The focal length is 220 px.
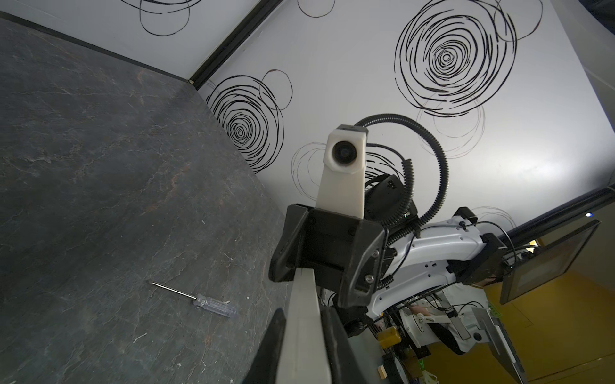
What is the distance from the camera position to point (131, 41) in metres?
0.50

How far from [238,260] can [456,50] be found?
80.1 cm

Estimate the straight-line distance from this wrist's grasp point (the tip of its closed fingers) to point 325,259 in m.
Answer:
0.12

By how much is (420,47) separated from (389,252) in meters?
0.63

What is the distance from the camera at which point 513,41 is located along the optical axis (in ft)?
1.97

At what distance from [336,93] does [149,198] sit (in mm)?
593

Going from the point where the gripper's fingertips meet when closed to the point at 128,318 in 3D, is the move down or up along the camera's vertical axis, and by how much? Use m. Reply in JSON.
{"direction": "down", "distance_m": 0.082}

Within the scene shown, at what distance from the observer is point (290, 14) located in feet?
2.22

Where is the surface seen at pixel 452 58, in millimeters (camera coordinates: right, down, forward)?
(435, -378, 632)

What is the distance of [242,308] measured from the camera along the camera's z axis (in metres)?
0.39

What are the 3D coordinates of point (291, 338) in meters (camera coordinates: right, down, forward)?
(-0.005, 0.046, 0.074)

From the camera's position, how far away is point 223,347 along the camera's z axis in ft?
1.06

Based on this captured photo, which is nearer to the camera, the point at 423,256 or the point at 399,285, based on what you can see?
the point at 423,256

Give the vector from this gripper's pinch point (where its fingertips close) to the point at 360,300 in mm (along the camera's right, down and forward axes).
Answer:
(45, 28, 78)

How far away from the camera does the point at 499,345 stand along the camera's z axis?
0.63m

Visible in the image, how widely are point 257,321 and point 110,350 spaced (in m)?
0.23

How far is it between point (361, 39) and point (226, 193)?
59.0 cm

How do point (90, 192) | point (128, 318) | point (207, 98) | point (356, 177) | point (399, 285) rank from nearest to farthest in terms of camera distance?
point (356, 177)
point (128, 318)
point (90, 192)
point (399, 285)
point (207, 98)

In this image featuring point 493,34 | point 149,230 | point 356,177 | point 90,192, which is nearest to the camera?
point 356,177

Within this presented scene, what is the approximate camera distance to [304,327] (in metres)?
0.08

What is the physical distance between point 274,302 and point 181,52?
69.0cm

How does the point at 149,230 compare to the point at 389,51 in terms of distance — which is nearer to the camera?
the point at 149,230

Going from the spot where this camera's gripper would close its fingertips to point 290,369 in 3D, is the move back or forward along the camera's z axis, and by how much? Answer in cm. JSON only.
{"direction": "back", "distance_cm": 3.3}

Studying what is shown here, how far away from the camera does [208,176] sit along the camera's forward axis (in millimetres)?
515

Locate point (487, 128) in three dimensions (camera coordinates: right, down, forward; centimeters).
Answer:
(55.9, -19.1, 65.5)

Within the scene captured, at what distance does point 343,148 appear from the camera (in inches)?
7.59

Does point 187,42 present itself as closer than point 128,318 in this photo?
No
